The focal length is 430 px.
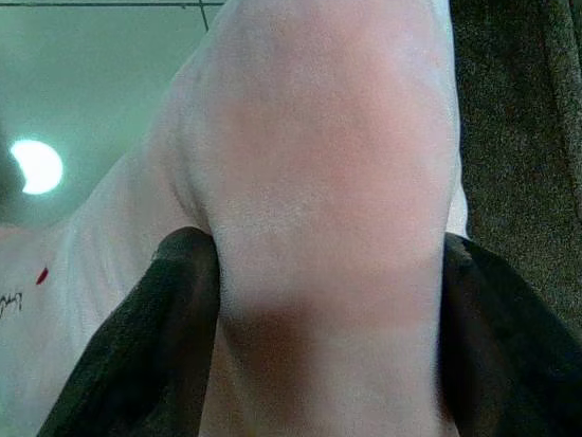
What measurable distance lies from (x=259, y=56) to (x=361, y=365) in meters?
0.060

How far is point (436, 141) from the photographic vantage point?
0.242ft

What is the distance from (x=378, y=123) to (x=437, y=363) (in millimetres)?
44

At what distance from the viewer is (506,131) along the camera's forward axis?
0.461 feet

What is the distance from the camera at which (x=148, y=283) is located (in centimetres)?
7.2

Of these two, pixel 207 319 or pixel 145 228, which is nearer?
pixel 207 319

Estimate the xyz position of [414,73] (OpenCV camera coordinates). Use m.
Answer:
(0.021, -0.025, 0.073)

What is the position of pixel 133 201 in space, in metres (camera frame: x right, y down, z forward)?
(-0.051, -0.005, 0.136)

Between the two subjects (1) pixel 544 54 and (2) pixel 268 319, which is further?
(1) pixel 544 54

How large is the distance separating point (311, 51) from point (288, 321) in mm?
49

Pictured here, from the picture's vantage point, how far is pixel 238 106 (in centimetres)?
8.4

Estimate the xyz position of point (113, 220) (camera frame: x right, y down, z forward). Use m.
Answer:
(-0.063, 0.001, 0.150)

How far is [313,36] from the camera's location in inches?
2.90

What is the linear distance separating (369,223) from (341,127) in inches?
0.67

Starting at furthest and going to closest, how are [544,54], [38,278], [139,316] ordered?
[38,278]
[544,54]
[139,316]

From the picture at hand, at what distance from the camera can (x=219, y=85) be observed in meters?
0.088

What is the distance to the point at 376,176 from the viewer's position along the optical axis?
0.071m

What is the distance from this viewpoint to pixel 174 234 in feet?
0.287

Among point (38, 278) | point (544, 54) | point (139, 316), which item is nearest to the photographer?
point (139, 316)

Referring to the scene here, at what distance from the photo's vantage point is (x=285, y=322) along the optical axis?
0.080 m

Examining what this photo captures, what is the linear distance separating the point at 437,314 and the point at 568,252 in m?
0.084
